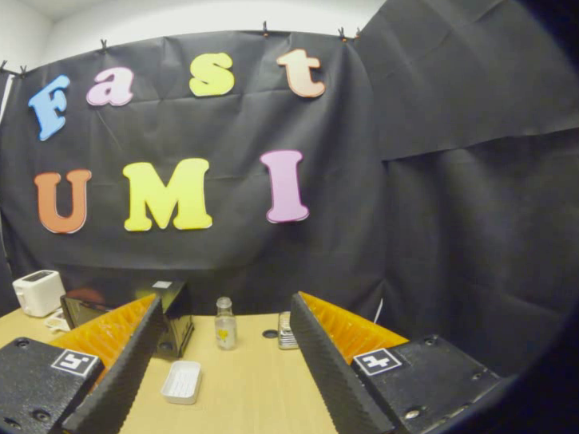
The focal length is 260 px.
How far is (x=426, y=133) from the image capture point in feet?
2.528

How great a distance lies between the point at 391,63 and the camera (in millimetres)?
848

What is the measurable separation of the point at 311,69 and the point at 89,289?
1346 millimetres

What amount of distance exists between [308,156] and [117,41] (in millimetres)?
1218

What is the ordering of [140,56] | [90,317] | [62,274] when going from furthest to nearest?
[140,56], [62,274], [90,317]

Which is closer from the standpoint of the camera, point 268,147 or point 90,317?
point 90,317

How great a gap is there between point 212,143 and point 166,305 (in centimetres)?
70.6

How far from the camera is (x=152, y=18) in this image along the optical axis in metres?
0.857

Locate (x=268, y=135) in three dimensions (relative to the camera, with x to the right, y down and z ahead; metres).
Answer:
(-0.071, -0.366, 0.975)

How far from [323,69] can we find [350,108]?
0.263 meters

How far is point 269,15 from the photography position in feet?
3.244

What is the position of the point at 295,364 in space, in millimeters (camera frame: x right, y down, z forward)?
(46, 433, 567)

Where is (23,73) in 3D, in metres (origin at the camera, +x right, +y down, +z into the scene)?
(-1.202, -0.795, 0.508)

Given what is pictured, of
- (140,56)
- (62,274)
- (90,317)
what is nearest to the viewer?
(90,317)

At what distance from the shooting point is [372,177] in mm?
1047

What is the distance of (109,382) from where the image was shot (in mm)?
53

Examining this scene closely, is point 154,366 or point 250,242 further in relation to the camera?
point 250,242

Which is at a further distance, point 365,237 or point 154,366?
point 365,237

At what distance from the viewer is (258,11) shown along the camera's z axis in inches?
38.43

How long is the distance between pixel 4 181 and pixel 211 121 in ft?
3.285

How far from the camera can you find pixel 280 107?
3.219 feet

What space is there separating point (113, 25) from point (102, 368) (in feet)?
5.694

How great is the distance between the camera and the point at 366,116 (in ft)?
3.433
